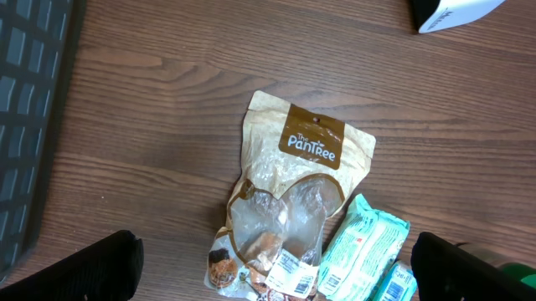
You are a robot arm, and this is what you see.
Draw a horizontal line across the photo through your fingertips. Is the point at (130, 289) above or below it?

below

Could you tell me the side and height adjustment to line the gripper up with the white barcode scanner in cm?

right: 18.5 and up: 7.6

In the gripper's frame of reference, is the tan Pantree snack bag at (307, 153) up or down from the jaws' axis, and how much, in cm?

down: 5.5

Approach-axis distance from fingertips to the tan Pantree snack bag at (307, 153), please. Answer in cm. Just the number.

18.5

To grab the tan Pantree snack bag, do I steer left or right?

right

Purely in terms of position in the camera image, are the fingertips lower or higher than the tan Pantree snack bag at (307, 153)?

lower

